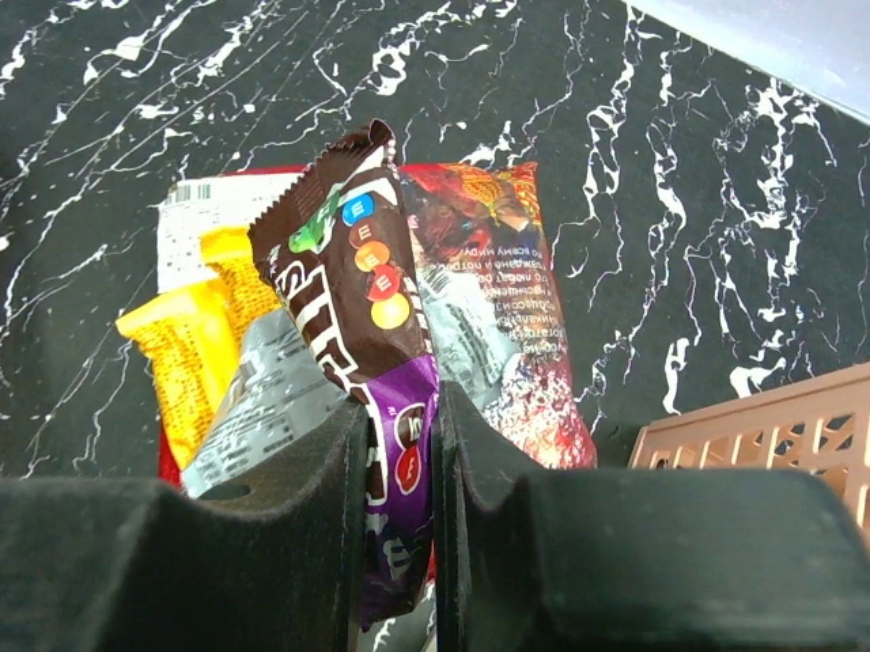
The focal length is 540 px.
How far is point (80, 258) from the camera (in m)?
0.27
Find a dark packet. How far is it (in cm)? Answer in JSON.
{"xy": [331, 243], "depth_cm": 13.4}
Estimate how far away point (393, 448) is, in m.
0.12
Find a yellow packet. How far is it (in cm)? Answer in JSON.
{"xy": [182, 329], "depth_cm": 21.3}
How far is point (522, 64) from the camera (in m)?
0.39
